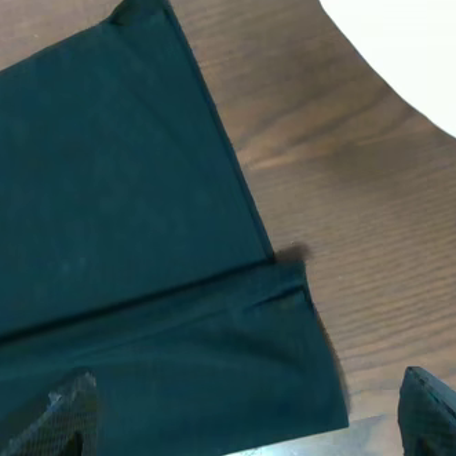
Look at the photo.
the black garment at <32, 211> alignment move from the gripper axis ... 15.9 centimetres left; 4.7 centimetres down.
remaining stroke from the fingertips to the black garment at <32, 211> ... 23.4 centimetres.
